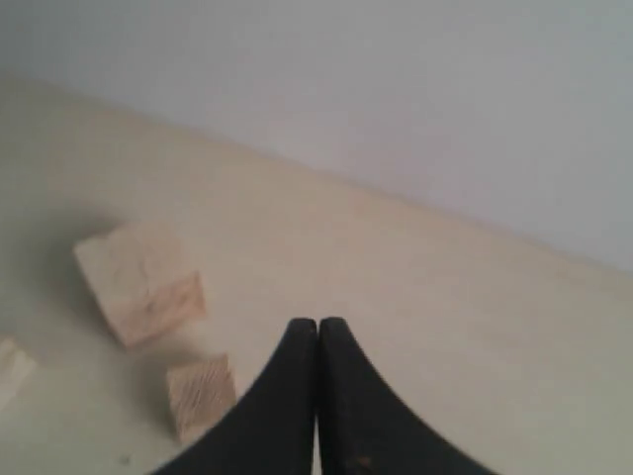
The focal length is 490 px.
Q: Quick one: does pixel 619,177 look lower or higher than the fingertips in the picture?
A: higher
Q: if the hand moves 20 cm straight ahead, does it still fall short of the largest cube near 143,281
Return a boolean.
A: true
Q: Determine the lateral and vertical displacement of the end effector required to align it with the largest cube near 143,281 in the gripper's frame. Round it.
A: 13 cm to the left; 11 cm down
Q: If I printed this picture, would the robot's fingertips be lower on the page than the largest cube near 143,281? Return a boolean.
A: true
